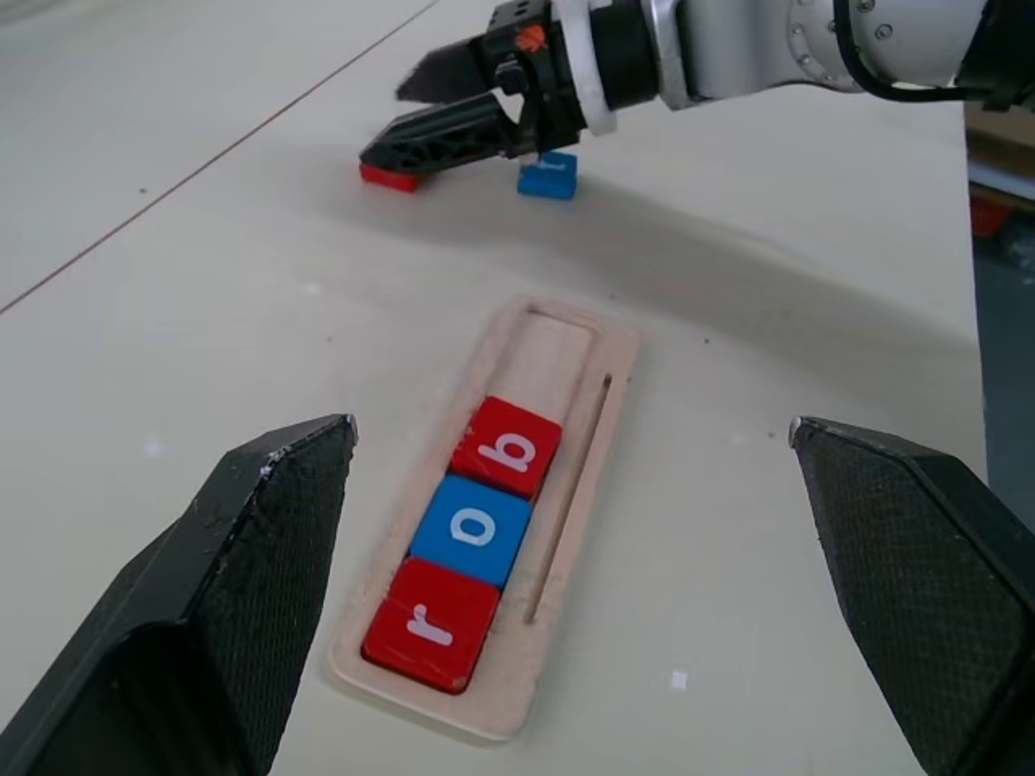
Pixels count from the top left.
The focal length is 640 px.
Input: Would the pale wooden tray at pixel (555, 359) slide through a gap that the red block at pixel (432, 621) only barely fits through? Format: JSON
Output: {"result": "no"}
Input: Which would need a bigger patch of clear table to be put down, the pale wooden tray at pixel (555, 359) or the blue tile at pixel (473, 526)? Format: JSON
Output: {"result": "the pale wooden tray"}
